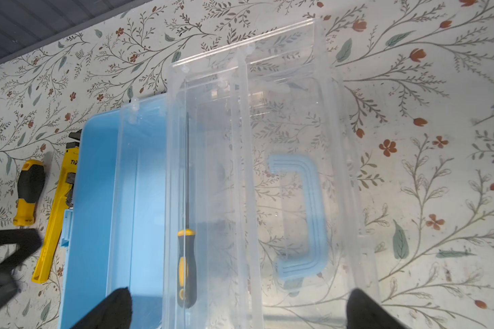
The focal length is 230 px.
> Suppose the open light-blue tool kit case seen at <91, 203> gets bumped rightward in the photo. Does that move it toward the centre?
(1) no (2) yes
(2) yes
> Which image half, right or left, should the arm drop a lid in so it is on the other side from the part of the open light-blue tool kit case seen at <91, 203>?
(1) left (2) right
(2) right
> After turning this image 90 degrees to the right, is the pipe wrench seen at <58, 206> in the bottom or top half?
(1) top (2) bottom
(1) top
